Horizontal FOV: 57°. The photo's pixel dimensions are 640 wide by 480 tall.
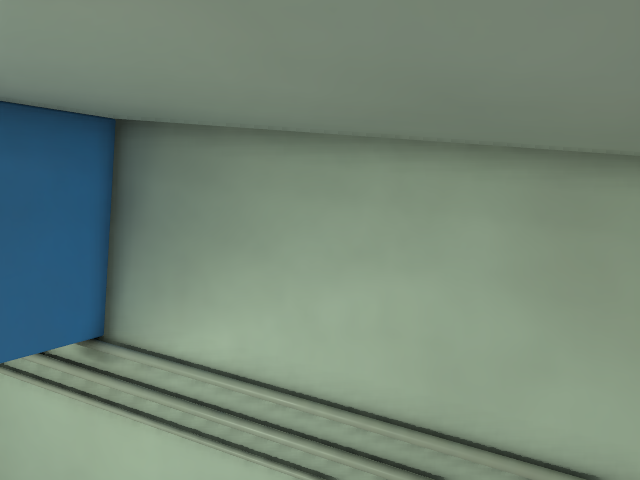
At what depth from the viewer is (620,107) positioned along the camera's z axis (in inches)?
10.74

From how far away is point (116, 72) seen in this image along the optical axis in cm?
32.8

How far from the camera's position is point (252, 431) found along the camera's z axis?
29.84 inches

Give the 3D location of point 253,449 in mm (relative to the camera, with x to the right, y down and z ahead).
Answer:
(-88, 279, 786)

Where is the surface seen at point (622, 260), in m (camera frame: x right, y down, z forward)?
(0.295, 0.020, 0.576)

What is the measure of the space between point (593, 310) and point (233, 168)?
457 mm

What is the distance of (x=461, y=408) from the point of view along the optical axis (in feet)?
2.154

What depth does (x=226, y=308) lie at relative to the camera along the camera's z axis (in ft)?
2.593

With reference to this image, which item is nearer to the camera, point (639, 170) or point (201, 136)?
point (639, 170)

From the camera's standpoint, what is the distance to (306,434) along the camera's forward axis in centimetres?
74.8

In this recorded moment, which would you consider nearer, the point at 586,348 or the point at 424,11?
the point at 424,11

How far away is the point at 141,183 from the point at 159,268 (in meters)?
0.124

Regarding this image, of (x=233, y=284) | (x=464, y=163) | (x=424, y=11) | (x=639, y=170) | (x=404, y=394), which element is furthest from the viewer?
(x=233, y=284)

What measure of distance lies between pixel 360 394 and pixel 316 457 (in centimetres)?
10.8

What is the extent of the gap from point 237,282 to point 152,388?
22.3 centimetres

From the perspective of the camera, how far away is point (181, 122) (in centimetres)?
78.2

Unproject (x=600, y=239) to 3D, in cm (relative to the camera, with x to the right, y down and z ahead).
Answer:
(27.7, 0.0, 58.3)

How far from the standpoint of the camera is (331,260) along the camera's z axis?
716 millimetres

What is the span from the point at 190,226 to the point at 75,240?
0.536 feet

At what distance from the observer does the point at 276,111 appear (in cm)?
47.4

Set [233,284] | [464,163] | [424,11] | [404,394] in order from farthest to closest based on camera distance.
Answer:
[233,284] → [404,394] → [464,163] → [424,11]

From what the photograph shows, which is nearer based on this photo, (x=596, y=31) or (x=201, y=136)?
(x=596, y=31)

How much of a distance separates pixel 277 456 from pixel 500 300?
358 mm
